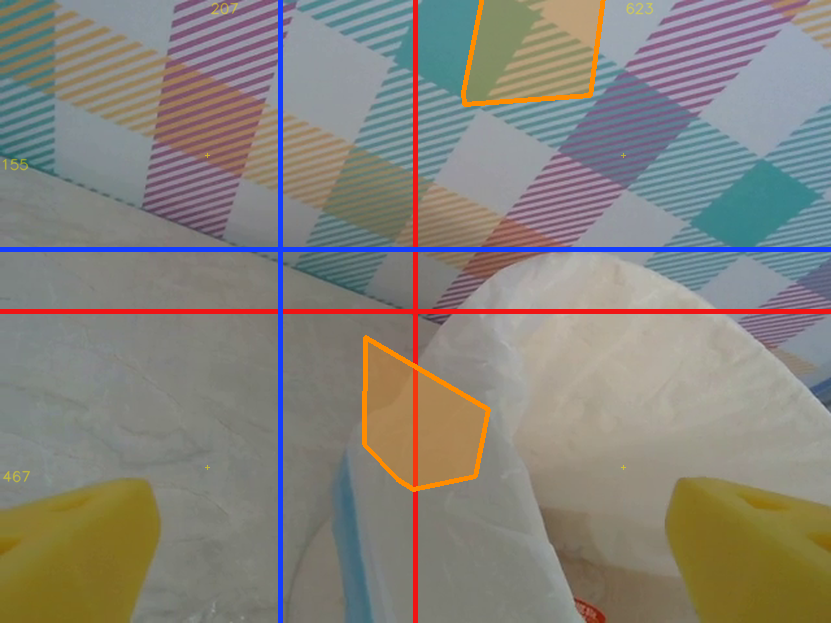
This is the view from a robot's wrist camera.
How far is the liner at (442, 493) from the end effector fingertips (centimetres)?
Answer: 6.5cm
